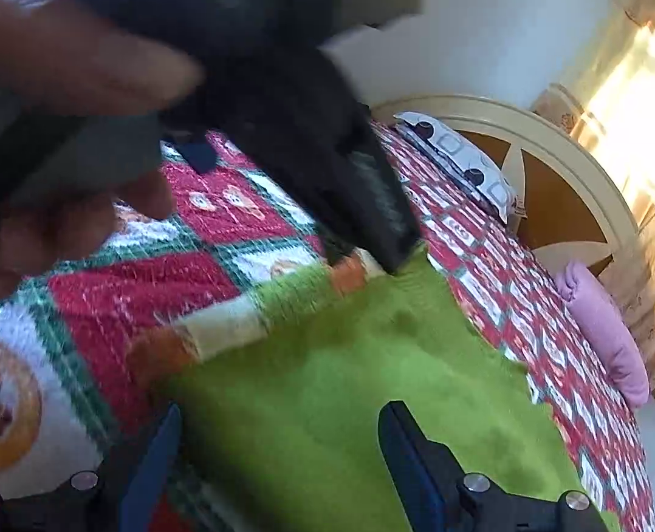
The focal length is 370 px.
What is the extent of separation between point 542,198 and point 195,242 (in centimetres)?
165.6

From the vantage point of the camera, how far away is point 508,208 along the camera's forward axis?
50.08 inches

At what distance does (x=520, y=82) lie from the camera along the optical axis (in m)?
1.445

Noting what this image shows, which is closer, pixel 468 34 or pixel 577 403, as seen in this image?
pixel 577 403

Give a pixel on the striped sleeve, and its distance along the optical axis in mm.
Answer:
[226,326], 142 mm

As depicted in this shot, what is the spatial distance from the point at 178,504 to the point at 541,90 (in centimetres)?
192.6

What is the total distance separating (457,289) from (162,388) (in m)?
0.340

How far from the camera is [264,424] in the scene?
0.121 meters

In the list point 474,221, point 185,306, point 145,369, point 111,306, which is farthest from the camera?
point 474,221

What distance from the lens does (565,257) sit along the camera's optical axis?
56.46 inches

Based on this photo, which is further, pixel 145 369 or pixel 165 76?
pixel 145 369

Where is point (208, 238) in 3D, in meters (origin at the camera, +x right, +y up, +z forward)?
(-0.069, 0.017, 0.210)

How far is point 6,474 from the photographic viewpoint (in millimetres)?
62

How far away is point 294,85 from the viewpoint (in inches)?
2.81

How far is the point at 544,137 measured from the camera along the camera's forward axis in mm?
1403

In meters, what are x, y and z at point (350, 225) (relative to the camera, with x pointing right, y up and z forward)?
(0.007, 0.012, 0.113)

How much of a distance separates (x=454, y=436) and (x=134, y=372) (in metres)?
0.163

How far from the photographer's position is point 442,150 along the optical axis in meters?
1.331
